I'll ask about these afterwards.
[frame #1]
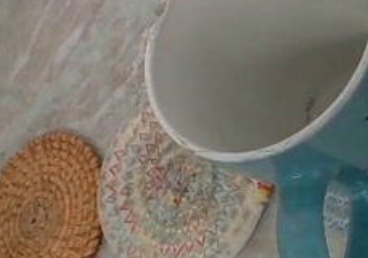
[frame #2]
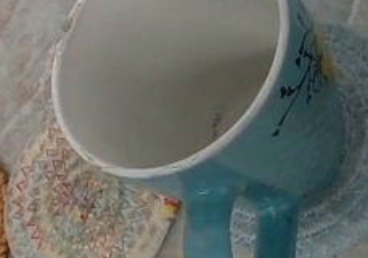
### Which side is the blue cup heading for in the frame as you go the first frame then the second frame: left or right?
Left

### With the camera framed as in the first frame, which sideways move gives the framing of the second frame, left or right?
Right

